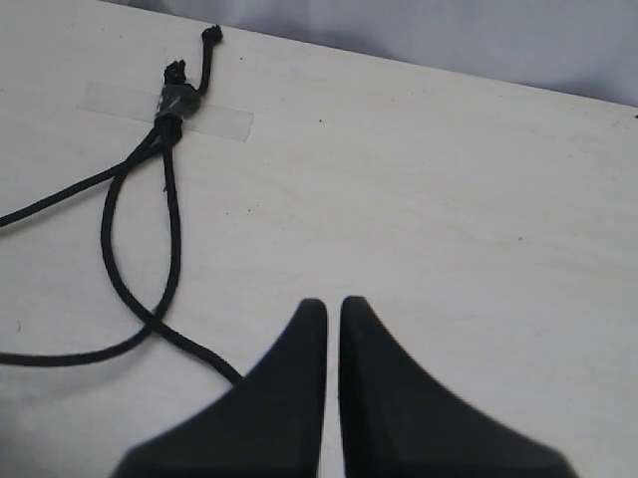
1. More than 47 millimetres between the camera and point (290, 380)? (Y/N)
Y
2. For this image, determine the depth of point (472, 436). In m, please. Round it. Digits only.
0.06
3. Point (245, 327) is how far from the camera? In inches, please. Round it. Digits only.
12
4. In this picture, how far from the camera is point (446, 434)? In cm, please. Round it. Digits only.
6
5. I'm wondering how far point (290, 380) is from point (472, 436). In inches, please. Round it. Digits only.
1
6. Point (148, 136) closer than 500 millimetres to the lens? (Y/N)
Y
